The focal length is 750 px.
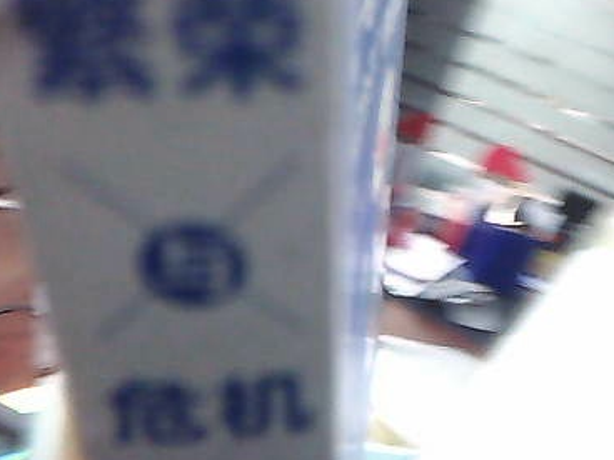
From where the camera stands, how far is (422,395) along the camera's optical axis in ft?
2.67

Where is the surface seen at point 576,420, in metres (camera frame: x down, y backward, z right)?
(0.073, -0.286, 0.103)

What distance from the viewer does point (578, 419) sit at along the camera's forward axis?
0.29 meters

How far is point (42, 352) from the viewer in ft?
2.20

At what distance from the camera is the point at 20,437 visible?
51.2cm

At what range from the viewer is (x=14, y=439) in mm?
512

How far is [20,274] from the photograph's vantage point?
780 millimetres

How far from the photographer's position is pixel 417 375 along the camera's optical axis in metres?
0.85

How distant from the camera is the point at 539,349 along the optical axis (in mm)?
326

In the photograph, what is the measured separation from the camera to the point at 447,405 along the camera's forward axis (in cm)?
81.1
